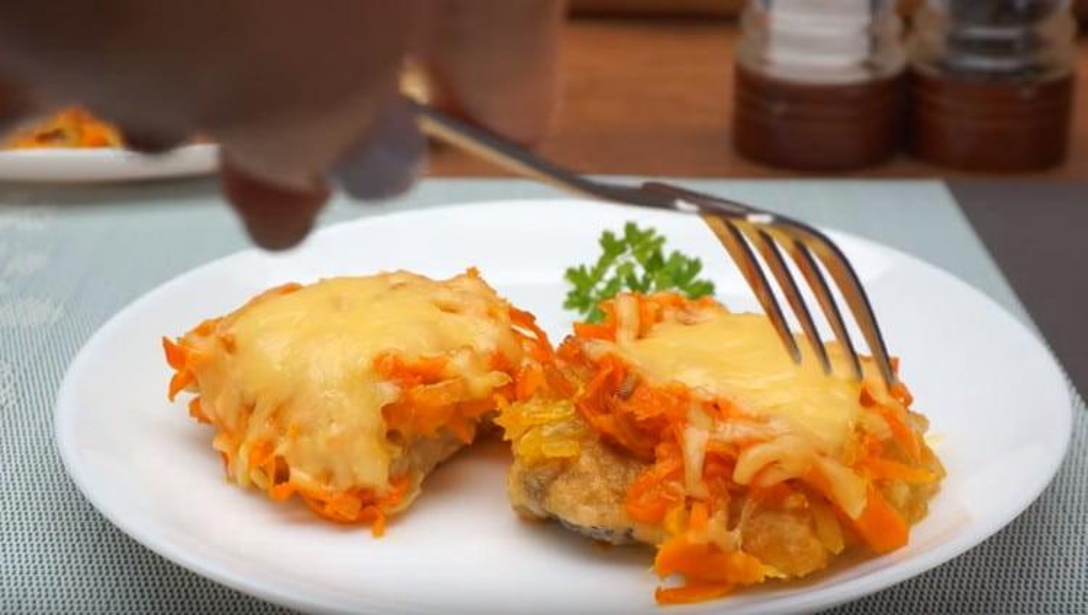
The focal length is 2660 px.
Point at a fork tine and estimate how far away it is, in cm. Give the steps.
Position in the image: (852, 298)
Endpoints: (814, 229), (897, 382)
Apparent size = √((897 - 814)² + (382 - 229)²) = 174 px
True size ≈ 4.2 cm
Distance from the camera = focal length · true size / apparent size = 2660 · 4.2 / 174 = 64.2 cm
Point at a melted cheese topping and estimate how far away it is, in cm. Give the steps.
Position in the image: (334, 372)
Endpoints: (209, 415), (505, 305)
Apparent size = √((505 - 209)² + (415 - 305)²) = 316 px
True size ≈ 8.1 cm
Distance from the camera = focal length · true size / apparent size = 2660 · 8.1 / 316 = 68.2 cm
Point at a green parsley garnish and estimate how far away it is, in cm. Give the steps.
Position in the image: (631, 271)
Endpoints: (569, 282), (701, 261)
Apparent size = √((701 - 569)² + (282 - 261)²) = 134 px
True size ≈ 3.9 cm
Distance from the camera = focal length · true size / apparent size = 2660 · 3.9 / 134 = 77.4 cm
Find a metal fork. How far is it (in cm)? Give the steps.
Position in the image: (726, 229)
Endpoints: (412, 103), (878, 325)
Apparent size = √((878 - 412)² + (325 - 103)²) = 516 px
True size ≈ 12.1 cm
Distance from the camera = focal length · true size / apparent size = 2660 · 12.1 / 516 = 62.4 cm
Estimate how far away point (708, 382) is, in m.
0.645
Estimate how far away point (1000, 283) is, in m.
0.850
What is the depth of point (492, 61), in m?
0.518
